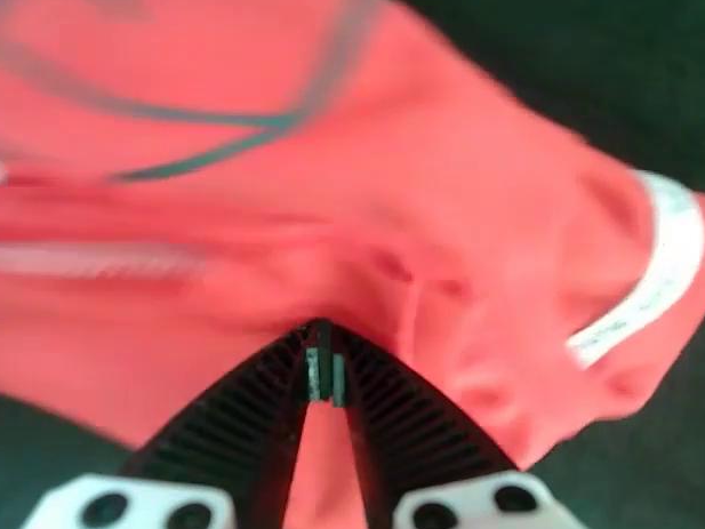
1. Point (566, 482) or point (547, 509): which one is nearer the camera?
Point (547, 509)
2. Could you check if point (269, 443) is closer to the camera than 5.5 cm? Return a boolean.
False
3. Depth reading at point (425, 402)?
10.0 cm
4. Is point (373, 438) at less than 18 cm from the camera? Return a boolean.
True
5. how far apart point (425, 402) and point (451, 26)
7.4 cm
